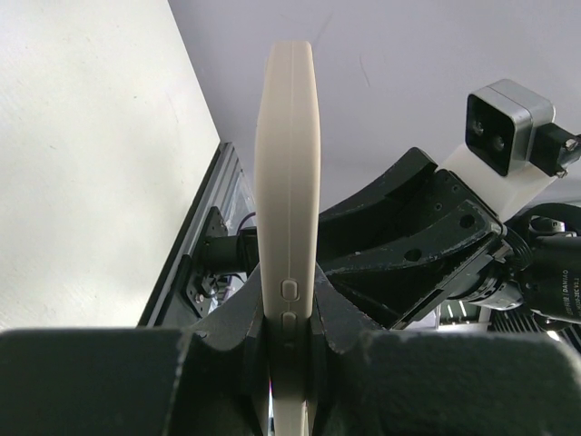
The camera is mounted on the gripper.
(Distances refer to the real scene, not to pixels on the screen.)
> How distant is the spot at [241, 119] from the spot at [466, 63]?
0.445 metres
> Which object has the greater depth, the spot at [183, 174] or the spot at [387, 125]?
The spot at [387, 125]
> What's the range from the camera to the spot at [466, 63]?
0.645 metres
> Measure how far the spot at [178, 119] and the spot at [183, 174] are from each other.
0.089 metres
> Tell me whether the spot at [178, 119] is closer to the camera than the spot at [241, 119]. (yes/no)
Yes
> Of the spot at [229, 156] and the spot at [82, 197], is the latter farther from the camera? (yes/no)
No
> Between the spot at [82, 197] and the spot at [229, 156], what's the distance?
0.441 metres
